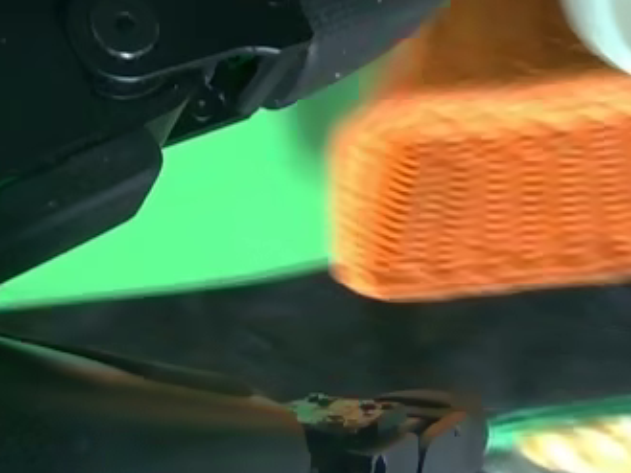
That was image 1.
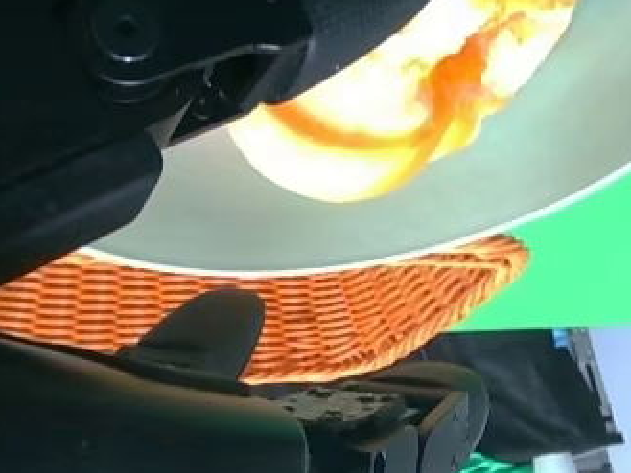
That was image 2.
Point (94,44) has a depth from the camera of 7.6 centimeters.
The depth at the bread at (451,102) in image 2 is 19.0 centimeters.
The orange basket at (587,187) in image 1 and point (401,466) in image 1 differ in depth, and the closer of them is point (401,466) in image 1.
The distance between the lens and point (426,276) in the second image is 38.7 centimeters.
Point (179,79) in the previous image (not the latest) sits 8.2 centimeters from the camera.
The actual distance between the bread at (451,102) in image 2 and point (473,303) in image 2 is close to 19.3 centimeters.
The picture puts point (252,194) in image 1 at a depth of 41.2 centimeters.
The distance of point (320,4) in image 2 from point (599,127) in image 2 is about 17.1 centimeters.
